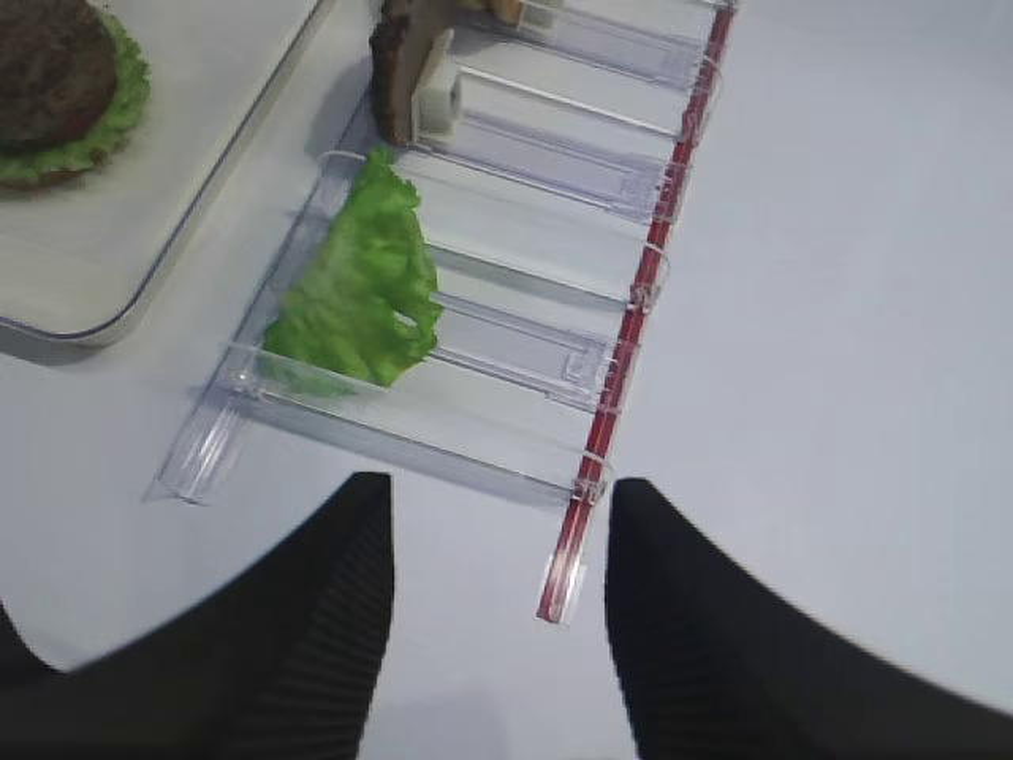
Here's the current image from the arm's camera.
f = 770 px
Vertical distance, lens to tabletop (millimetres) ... 347
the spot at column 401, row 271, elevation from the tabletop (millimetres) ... 74
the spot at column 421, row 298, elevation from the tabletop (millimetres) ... 70
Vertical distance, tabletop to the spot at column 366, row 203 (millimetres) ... 81
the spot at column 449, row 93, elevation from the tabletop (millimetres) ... 43
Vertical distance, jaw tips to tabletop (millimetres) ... 226
